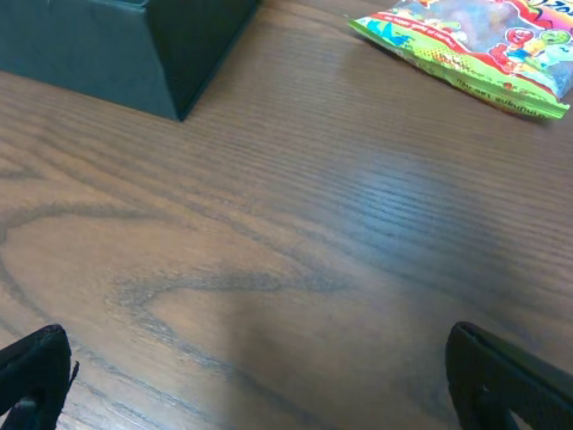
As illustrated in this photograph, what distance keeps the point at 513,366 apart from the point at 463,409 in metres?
0.023

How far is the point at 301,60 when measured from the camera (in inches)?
10.98

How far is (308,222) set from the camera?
0.215 m

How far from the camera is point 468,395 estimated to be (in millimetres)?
90

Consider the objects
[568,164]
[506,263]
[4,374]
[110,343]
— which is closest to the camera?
[4,374]

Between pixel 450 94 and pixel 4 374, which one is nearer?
pixel 4 374

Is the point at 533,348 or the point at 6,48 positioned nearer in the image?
the point at 533,348

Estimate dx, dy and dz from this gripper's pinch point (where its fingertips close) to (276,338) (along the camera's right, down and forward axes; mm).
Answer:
(4, 24, 90)

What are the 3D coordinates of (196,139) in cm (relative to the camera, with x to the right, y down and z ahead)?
(-5.8, -4.8, 24.2)

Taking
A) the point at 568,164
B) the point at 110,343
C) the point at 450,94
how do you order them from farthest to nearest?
the point at 450,94 > the point at 568,164 > the point at 110,343

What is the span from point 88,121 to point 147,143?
0.048 m

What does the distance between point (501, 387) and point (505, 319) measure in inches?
5.12

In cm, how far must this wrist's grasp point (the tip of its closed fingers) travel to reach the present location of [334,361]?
9.7

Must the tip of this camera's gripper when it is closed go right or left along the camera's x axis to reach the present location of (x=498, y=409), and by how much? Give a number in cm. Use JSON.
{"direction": "right", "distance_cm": 5.3}

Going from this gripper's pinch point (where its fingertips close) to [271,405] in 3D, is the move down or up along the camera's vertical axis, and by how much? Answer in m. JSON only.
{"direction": "down", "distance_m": 0.050}

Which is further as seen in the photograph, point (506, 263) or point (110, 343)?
point (506, 263)

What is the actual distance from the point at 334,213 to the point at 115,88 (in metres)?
0.160

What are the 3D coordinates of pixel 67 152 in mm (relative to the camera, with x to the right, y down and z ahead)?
(-140, -40, 235)

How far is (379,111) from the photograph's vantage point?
0.839ft

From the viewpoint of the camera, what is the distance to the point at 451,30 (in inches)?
10.27

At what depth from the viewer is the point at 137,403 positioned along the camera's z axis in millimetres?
168

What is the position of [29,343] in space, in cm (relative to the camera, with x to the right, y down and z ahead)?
(-5.4, 2.7, 7.6)

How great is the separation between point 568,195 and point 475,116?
0.226 feet

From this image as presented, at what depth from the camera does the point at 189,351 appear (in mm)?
180

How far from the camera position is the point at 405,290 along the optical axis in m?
0.198

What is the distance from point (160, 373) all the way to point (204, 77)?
0.190 m

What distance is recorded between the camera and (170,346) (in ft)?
0.593
